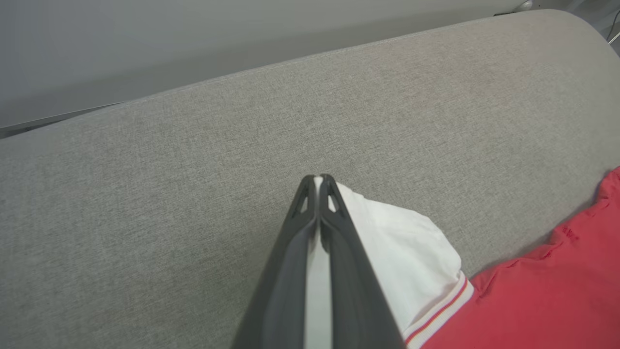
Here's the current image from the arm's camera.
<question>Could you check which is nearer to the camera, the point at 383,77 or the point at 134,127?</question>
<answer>The point at 134,127.</answer>
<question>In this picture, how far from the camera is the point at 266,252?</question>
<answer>156mm.</answer>
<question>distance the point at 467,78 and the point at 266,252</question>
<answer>268mm.</answer>
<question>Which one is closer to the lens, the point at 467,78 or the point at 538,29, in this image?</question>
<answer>The point at 467,78.</answer>
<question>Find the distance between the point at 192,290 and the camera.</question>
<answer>143mm.</answer>
